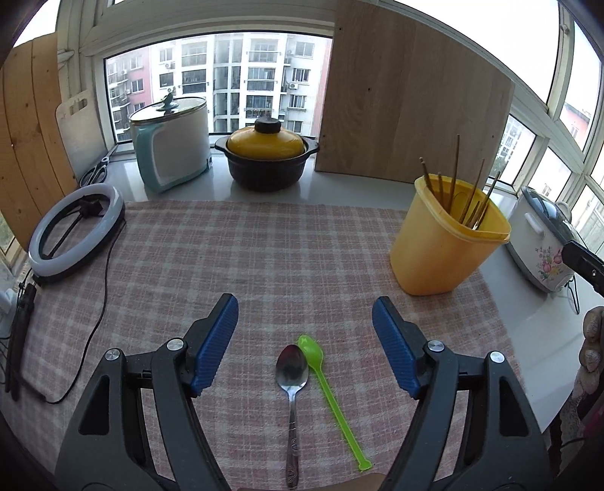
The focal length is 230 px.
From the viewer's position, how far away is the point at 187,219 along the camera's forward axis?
350mm

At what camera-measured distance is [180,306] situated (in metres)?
0.248

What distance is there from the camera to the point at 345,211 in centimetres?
41.5

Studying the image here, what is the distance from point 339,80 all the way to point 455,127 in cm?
31.3

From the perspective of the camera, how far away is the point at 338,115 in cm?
42.6

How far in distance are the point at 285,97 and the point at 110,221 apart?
0.456 metres

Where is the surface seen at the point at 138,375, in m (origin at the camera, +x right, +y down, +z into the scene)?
(-0.058, 0.048, 0.056)

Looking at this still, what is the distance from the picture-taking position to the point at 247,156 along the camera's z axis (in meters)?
0.374

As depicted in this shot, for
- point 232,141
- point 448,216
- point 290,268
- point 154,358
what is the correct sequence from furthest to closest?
point 232,141
point 290,268
point 448,216
point 154,358

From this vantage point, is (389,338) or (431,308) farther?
(431,308)

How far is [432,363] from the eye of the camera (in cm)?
6.4

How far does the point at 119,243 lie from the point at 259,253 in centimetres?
24.0

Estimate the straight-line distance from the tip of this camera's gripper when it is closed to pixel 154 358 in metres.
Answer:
0.087

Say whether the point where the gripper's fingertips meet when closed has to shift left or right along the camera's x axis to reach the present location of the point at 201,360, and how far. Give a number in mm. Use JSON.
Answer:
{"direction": "left", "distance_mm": 34}

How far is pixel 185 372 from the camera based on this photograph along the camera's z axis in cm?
6.2

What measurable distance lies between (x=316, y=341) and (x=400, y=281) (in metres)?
0.148

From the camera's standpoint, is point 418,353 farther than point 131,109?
No

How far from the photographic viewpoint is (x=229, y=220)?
0.361 meters

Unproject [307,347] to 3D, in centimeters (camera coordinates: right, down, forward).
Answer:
(0.5, 11.4, 22.9)

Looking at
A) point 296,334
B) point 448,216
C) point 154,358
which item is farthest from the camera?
point 296,334

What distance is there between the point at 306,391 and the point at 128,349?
21.2 centimetres

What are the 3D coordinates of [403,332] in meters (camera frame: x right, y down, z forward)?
(0.040, 0.037, 0.080)

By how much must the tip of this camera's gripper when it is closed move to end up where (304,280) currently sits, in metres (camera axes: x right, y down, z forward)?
(0.003, 0.019, 0.171)

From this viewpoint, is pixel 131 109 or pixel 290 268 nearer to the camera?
pixel 290 268

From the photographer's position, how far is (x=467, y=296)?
0.306 metres

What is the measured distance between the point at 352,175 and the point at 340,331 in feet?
1.229

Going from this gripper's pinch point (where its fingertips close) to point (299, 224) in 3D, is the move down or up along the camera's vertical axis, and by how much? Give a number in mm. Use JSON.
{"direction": "up", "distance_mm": 59}
